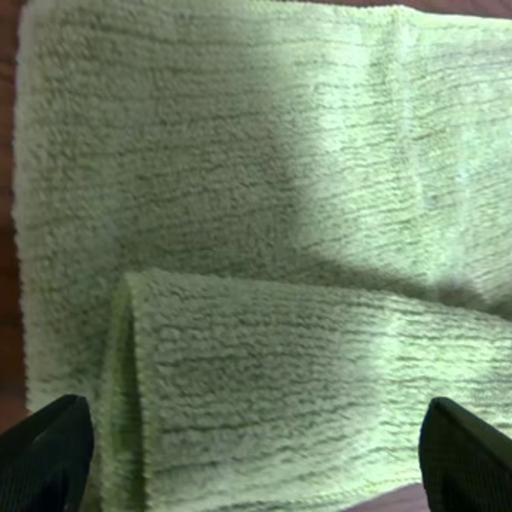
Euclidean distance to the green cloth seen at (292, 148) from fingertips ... 0.096 m
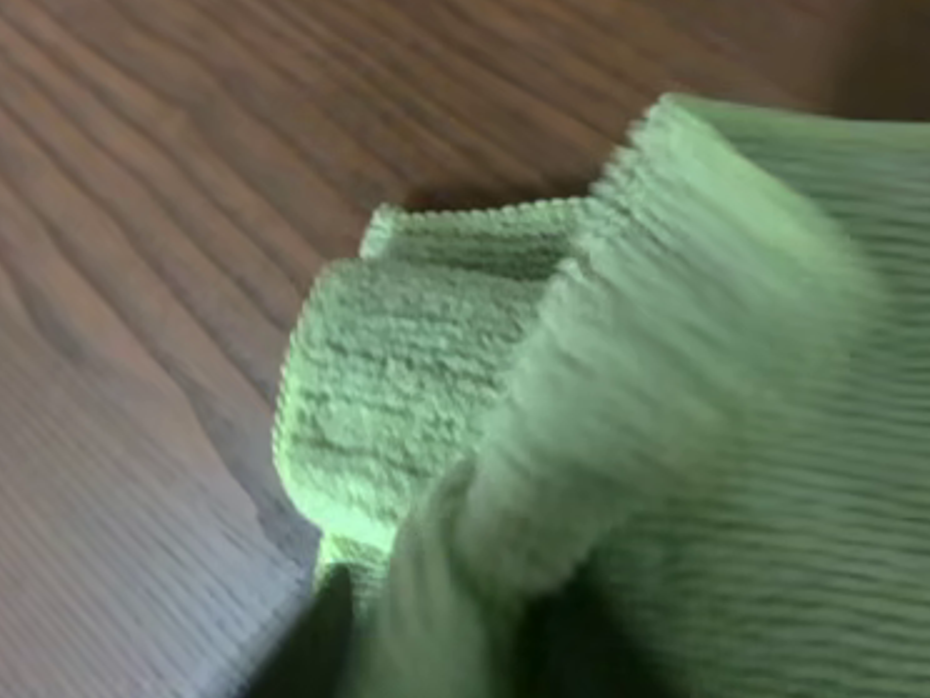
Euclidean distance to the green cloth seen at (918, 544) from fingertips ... 0.066 m
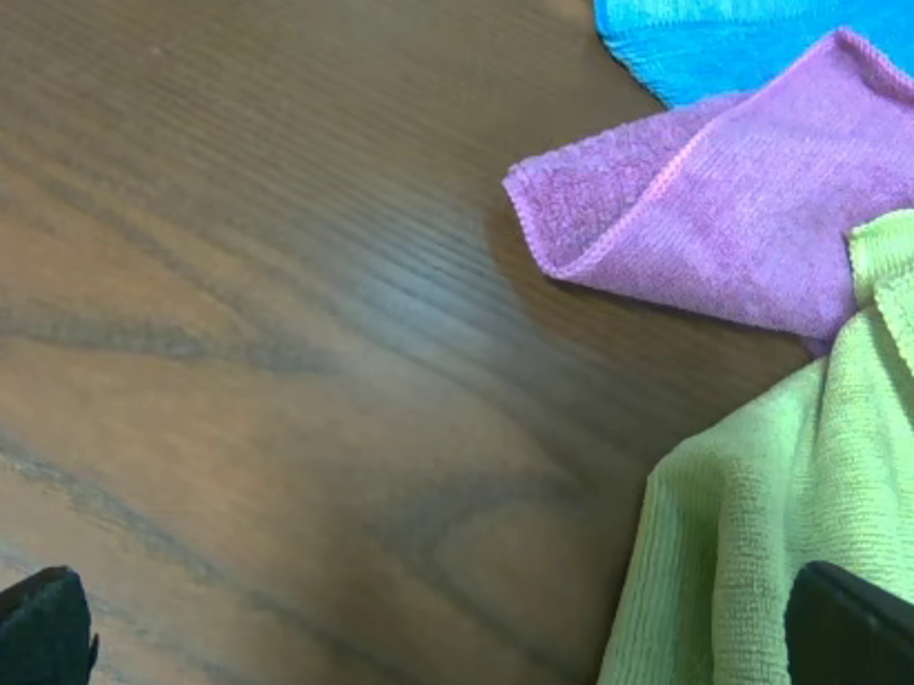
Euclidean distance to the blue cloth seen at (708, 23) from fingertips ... 0.289 m
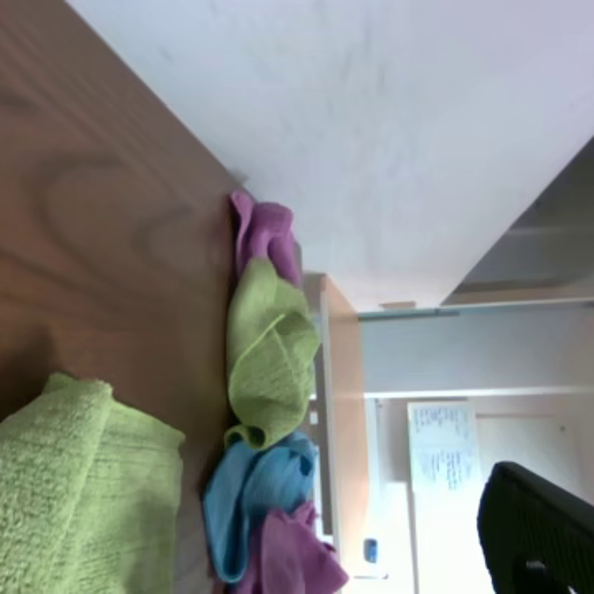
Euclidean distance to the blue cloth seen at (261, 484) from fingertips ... 0.432 m
